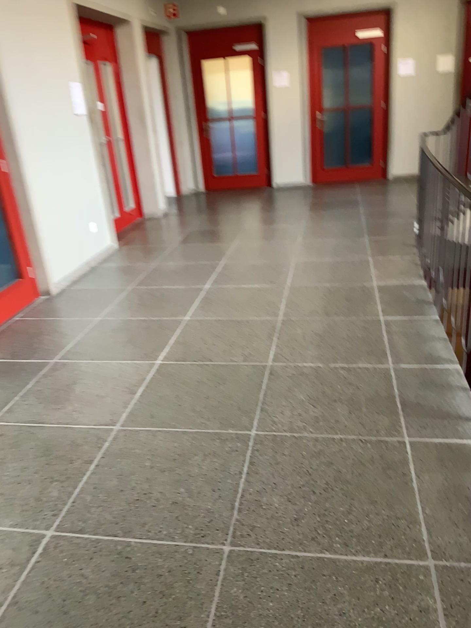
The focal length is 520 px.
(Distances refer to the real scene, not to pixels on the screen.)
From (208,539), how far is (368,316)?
83.3 inches

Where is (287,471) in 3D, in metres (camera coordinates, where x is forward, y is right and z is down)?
(2.21, 0.21, 0.67)

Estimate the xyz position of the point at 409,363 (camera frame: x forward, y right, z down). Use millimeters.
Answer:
(2949, 974, 286)

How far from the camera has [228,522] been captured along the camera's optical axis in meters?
1.97

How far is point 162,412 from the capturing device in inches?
106

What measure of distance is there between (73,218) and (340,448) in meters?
3.66

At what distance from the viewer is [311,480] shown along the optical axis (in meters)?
2.14

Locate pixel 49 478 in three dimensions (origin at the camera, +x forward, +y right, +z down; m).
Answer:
(2.29, -0.82, 0.72)

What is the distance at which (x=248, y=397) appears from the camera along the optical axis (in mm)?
2766

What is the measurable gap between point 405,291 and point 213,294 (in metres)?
1.48

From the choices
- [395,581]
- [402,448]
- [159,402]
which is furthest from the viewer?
[159,402]

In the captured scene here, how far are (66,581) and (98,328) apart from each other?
2.17m

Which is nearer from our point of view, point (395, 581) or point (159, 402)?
point (395, 581)

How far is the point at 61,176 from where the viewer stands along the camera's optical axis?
478 centimetres

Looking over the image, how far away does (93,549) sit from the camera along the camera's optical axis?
1.90m

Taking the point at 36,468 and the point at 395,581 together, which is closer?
the point at 395,581

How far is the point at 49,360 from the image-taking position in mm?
3350

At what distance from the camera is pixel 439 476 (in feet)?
6.93

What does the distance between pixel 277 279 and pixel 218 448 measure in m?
2.26

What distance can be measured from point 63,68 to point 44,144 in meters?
0.82

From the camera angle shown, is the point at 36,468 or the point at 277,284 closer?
the point at 36,468

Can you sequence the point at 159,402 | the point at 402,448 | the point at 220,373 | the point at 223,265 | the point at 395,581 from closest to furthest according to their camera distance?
the point at 395,581, the point at 402,448, the point at 159,402, the point at 220,373, the point at 223,265

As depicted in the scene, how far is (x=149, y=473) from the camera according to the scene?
2.27 metres
